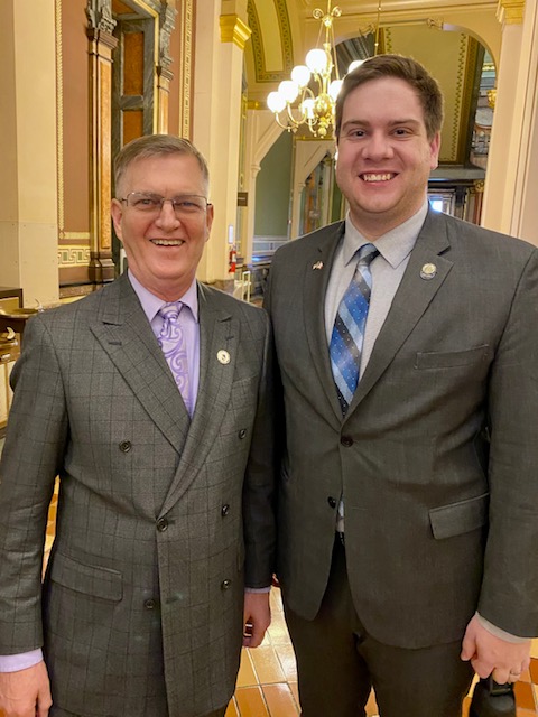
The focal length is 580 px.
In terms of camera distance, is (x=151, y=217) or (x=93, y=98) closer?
(x=151, y=217)

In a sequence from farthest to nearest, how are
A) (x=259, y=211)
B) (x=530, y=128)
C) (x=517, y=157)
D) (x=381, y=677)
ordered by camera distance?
(x=259, y=211)
(x=517, y=157)
(x=530, y=128)
(x=381, y=677)

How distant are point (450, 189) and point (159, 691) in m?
18.5

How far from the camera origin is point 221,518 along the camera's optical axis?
127cm

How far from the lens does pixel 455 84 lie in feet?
44.1

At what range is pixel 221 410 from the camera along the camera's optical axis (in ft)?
4.09

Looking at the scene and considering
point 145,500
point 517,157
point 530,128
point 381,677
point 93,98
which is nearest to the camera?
point 145,500

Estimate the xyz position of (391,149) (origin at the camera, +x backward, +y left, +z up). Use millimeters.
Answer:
(-1269, -271, 461)

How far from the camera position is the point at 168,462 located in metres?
1.18

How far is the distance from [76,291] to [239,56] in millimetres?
4203

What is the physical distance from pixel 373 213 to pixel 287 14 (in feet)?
31.5

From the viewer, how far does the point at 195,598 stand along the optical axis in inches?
48.5

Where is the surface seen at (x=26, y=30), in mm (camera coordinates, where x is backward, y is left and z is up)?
(-3717, 1568, 2118)

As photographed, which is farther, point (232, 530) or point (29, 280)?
point (29, 280)

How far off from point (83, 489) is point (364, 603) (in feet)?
2.26

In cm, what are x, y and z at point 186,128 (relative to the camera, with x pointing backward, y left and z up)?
(-705, 101, 282)

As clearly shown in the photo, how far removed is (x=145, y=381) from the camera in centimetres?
118

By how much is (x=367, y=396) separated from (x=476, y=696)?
838 millimetres

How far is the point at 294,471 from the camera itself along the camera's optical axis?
141cm

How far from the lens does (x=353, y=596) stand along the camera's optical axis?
52.7 inches

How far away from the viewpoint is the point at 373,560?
1317 mm

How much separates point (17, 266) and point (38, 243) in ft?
0.80

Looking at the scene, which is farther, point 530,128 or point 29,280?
point 29,280
